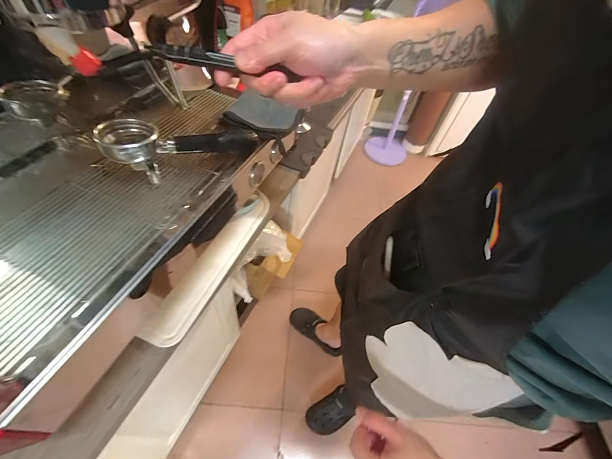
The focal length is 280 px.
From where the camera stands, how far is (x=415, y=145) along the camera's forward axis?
6.639ft

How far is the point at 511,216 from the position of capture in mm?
196

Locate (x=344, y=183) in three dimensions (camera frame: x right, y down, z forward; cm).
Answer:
(23.8, -28.5, 176.3)

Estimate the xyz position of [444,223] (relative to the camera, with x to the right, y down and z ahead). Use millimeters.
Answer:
(143, -6, 294)

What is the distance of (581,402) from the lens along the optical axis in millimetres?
260

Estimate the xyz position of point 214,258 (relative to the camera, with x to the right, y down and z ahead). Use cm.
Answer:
(-16.0, 5.0, 49.3)

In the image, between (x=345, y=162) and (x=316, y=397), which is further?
(x=345, y=162)

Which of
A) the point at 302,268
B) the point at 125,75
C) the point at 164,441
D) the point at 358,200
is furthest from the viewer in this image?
the point at 358,200

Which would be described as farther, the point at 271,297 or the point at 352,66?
the point at 271,297

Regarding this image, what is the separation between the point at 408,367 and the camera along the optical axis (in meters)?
0.40

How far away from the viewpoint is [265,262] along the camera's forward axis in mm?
967

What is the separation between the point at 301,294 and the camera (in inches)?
52.76

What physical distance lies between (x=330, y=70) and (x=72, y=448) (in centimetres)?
50.0

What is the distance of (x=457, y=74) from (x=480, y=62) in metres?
0.03

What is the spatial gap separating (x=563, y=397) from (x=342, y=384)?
0.94m

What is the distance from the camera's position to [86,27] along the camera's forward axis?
23.7 cm

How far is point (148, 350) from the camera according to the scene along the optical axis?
401 mm

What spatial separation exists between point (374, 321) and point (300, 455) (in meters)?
0.85

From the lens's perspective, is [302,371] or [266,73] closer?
[266,73]

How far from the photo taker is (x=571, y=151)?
6.47 inches

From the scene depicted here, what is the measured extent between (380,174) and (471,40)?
1614 millimetres

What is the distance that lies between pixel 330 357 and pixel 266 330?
29.4 centimetres

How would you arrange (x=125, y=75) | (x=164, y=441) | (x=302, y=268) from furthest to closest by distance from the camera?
1. (x=302, y=268)
2. (x=164, y=441)
3. (x=125, y=75)
